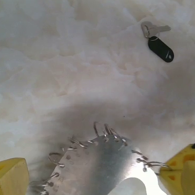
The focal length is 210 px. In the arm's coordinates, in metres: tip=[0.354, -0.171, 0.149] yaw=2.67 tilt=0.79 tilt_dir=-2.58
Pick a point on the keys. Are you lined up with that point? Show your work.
Keys: pixel (159, 45)
Where the gripper would land if lowered vertically: (44, 150)
Error right in the picture ≈ 0.149 m
Error up in the picture ≈ 0.142 m
Picture right, in the arm's axes = (cos(yaw), sin(yaw)) = (cos(2.67), sin(2.67)) = (-0.891, 0.454)
Picture up, in the arm's axes = (-sin(yaw), cos(yaw)) = (-0.454, -0.891)
Move = error right · picture right + error up · picture up = 0.149 · (-0.891, 0.454) + 0.142 · (-0.454, -0.891) = (-0.197, -0.059) m
Goal = tip + move = (0.354, -0.171) + (-0.197, -0.059) = (0.157, -0.230) m
Distance to move = √((-0.197)² + (-0.059)²) = 0.206 m
Lined up (within 0.02 m)? 0.206 ≥ 0.02, so no
